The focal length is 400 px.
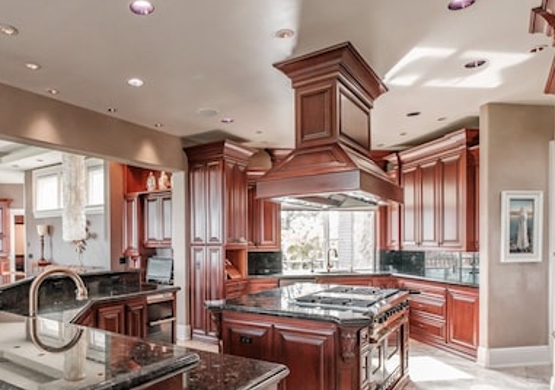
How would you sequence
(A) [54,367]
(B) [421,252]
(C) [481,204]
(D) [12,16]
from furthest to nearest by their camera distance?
(B) [421,252] > (C) [481,204] > (D) [12,16] > (A) [54,367]

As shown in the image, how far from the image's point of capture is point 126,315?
3.25 m

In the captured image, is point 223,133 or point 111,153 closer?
point 111,153

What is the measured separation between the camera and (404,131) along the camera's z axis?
20.1 ft

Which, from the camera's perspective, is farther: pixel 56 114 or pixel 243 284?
pixel 243 284

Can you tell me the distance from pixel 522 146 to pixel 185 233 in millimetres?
4258

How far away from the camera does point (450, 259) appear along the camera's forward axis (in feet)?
20.3

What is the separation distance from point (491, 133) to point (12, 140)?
5167 mm

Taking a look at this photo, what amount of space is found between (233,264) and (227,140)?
187 centimetres

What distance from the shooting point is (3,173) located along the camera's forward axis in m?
8.76

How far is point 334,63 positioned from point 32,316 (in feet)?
9.04

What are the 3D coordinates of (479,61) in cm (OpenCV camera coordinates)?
(163, -109, 379)

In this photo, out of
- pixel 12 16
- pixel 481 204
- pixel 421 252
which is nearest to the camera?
pixel 12 16

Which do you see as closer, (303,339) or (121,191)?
(303,339)

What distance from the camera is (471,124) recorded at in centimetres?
593

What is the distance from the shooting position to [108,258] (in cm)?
662

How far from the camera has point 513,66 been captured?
12.9 ft

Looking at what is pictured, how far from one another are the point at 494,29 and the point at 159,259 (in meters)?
5.11

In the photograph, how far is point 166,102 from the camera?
170 inches

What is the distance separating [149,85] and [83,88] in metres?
0.65

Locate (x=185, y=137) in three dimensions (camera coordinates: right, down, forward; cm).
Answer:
(-138, -84, 587)

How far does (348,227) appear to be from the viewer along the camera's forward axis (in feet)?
23.3

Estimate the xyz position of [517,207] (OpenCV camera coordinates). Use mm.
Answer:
(2629, 170, 5036)
